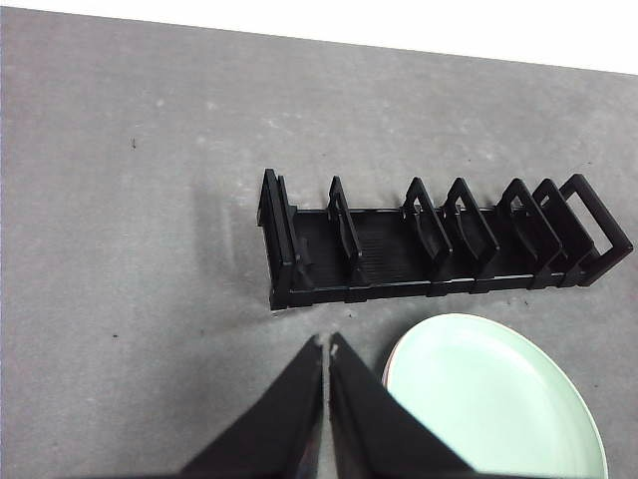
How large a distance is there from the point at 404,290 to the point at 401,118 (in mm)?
320

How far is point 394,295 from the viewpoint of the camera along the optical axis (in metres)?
0.486

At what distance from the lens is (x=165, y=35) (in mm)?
685

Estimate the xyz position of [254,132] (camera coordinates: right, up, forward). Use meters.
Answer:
(-0.095, 0.143, 0.600)

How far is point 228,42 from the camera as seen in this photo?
0.711 meters

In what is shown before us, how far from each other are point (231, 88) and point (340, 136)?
16.9cm

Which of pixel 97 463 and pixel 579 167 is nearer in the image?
pixel 97 463

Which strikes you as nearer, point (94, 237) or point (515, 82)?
point (94, 237)

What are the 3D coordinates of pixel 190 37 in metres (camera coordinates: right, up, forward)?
(-0.207, 0.310, 0.696)

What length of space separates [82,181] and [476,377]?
456 mm

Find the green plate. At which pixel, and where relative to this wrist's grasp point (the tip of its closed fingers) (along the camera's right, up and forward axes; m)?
(493, 400), offset (0.157, -0.122, 0.307)

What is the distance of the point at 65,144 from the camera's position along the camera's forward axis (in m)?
0.516

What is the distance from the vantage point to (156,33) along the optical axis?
26.90 inches

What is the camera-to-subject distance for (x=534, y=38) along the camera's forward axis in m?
0.847

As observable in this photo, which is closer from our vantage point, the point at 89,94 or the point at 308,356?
the point at 308,356

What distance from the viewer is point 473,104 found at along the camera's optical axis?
75.5 centimetres

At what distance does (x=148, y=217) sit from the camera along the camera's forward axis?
18.91 inches

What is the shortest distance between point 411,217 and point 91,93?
1.408ft

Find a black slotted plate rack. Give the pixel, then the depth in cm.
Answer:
(428, 244), 50.1 cm
